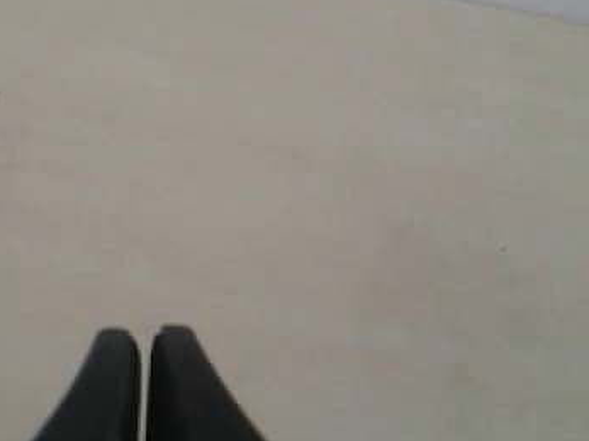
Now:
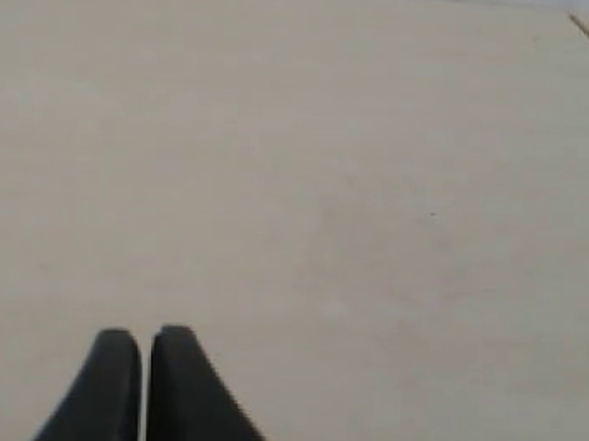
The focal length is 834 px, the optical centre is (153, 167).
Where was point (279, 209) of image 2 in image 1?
[345, 222]
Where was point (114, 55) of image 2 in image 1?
[194, 35]
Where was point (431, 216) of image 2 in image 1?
[501, 251]
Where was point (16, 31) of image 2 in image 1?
out of view
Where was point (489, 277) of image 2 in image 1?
[553, 324]
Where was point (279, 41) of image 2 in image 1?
[363, 40]
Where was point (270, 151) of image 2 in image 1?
[342, 159]
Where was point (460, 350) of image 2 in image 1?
[515, 398]
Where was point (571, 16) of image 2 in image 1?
out of view
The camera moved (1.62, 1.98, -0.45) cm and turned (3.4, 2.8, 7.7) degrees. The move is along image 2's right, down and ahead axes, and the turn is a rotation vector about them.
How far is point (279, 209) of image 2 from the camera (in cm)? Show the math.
Same point in image 1: (345, 222)
Lens distortion: small
Without the rotation = (345, 222) rotated by (-3.4, -2.8, -7.7) degrees = (312, 248)
Parallax in y = 248 − 209 = 39 px
Pixels from centre = 248 − 167 = 81 px
Depth = (focal length × move down − pixels from centre × move ahead) ÷ parallax = (834 × 1.98 − 81 × (-0.45)) ÷ 39 = (1651.32 − (-36.45)) ÷ 39 = 1687.77 ÷ 39 = 43.3 cm
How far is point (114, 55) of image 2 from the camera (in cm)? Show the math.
Same point in image 1: (194, 35)
Lens distortion: small
Without the rotation = (194, 35) rotated by (-3.4, -2.8, -7.7) degrees = (139, 84)
Parallax in y = 84 − 55 = 29 px
Pixels from centre = 84 − 167 = -83 px
Depth = (focal length × move down − pixels from centre × move ahead) ÷ parallax = (834 × 1.98 − (-83) × (-0.45)) ÷ 29 = (1651.32 − 37.35) ÷ 29 = 1613.97 ÷ 29 = 55.7 cm
